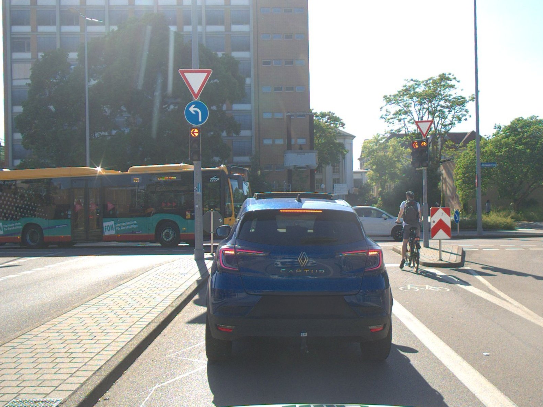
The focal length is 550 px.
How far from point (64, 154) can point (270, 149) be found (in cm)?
3171

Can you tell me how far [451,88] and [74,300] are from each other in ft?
220

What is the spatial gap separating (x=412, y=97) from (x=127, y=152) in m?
37.1

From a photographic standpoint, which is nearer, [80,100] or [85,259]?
[85,259]

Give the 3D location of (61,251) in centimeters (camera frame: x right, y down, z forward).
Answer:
(-773, 170, 2072)

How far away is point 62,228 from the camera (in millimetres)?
22574

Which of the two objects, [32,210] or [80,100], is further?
[80,100]

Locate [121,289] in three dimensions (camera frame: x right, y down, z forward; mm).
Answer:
(-2418, 1327, 9022)

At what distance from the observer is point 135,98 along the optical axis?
50.3m

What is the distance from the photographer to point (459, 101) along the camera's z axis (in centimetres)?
6783

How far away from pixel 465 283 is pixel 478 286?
1.22 ft

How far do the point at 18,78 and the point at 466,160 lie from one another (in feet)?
209

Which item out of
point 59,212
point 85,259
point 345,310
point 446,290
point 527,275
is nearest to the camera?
point 345,310

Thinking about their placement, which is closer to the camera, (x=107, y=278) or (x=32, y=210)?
(x=107, y=278)

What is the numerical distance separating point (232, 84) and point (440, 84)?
2620cm

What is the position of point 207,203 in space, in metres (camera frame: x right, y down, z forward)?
(-2.40, 0.00, 20.76)

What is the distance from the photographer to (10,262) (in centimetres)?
1695

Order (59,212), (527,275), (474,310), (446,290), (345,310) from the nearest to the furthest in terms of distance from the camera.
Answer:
(345,310) → (474,310) → (446,290) → (527,275) → (59,212)

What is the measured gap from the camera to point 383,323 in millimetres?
4996

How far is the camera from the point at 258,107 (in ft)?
261

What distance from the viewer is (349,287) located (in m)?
4.85

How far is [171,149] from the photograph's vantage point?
53363mm

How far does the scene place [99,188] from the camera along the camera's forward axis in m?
22.2
